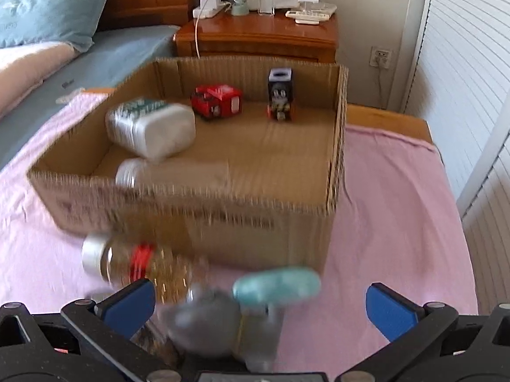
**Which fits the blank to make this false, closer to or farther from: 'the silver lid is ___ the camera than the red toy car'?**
farther from

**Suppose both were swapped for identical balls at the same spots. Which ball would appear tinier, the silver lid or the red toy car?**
the red toy car

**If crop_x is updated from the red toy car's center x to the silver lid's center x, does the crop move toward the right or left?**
left

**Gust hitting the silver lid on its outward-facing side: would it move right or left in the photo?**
right

